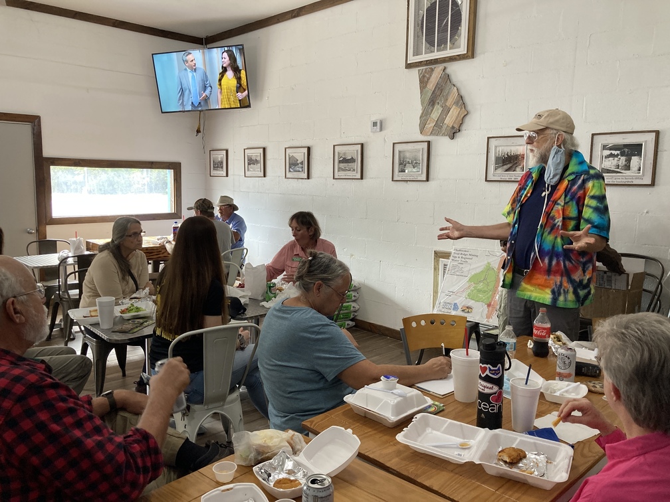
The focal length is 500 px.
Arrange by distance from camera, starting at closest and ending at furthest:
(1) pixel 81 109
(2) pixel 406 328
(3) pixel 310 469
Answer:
(3) pixel 310 469 → (2) pixel 406 328 → (1) pixel 81 109

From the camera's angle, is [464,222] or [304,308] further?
[464,222]

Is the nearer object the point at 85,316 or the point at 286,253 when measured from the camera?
the point at 85,316

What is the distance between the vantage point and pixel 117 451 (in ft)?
3.85

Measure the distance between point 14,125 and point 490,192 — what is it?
5.44m

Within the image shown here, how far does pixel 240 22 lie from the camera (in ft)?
21.8

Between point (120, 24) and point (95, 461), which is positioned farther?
point (120, 24)

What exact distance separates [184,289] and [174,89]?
509cm

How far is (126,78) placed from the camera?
22.1 ft

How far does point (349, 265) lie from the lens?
5637 millimetres

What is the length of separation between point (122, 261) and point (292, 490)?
283 centimetres

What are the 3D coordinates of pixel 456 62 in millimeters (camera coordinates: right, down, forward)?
(1092, -1687, 4453)

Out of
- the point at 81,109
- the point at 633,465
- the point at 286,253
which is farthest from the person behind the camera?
the point at 81,109

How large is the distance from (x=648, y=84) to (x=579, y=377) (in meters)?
2.43

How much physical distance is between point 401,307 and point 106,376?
9.16ft

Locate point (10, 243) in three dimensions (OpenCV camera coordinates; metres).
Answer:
(-3.90, -0.09, 5.97)

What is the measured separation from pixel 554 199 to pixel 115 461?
7.75 ft

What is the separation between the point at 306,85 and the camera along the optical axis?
5.94 metres

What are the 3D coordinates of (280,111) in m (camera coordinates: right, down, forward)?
(-0.70, -1.78, 6.34)

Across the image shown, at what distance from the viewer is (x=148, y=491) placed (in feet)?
5.36

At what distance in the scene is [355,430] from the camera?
61.0 inches

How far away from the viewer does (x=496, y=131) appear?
166 inches

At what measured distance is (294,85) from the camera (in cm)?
610
